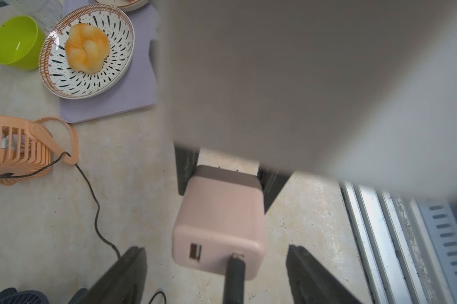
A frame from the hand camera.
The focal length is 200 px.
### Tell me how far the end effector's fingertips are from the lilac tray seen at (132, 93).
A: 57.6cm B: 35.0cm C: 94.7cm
B: 35.0cm

